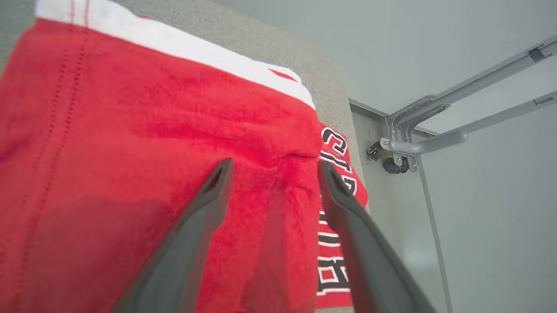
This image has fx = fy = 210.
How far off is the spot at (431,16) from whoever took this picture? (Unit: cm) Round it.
Roughly 50 cm.
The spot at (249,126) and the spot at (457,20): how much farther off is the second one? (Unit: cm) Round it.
The spot at (457,20) is 37 cm farther back.
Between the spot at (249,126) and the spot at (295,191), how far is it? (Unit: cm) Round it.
It comes to 5 cm.
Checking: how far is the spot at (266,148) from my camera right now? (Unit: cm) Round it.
About 14 cm from the camera.
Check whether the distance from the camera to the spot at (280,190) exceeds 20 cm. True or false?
False
